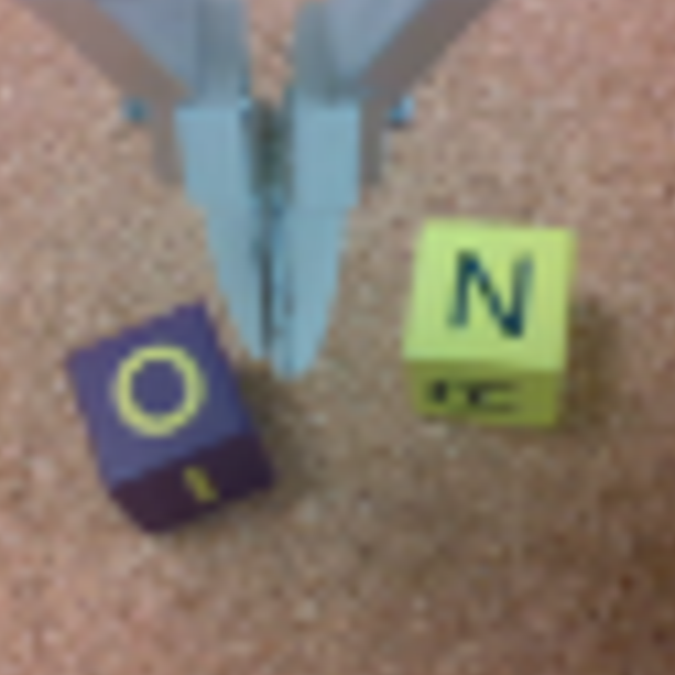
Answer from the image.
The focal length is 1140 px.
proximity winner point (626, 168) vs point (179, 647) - point (179, 647)
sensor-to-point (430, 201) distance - 307 mm
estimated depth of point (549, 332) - 249 mm
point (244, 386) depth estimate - 289 mm
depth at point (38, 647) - 266 mm
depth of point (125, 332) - 261 mm
